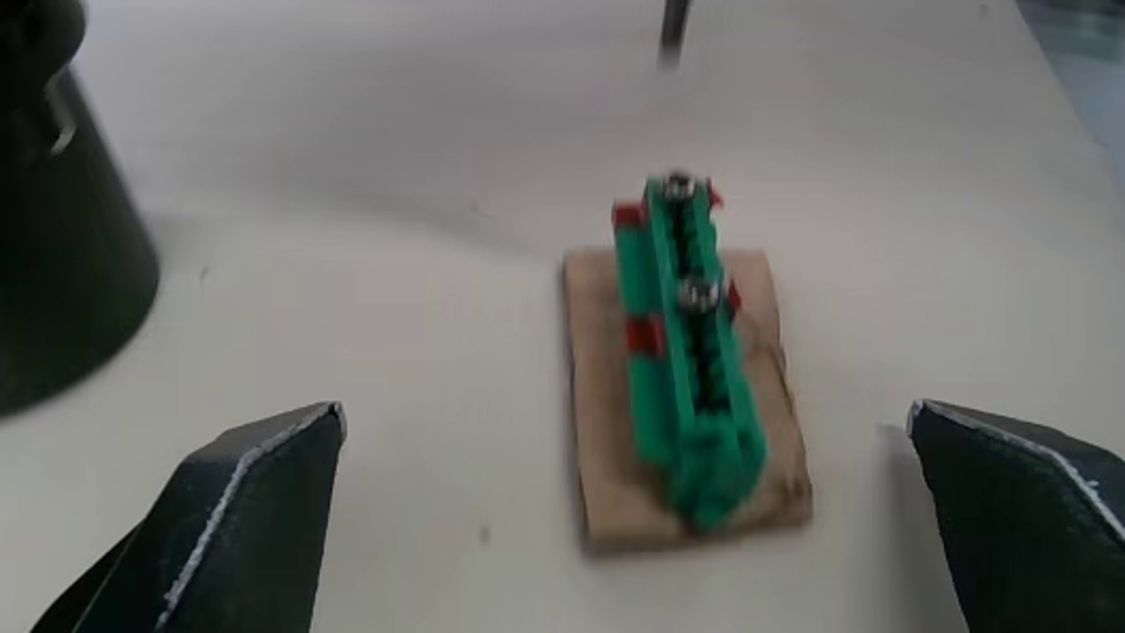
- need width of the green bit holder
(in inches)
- around 0.5 inches
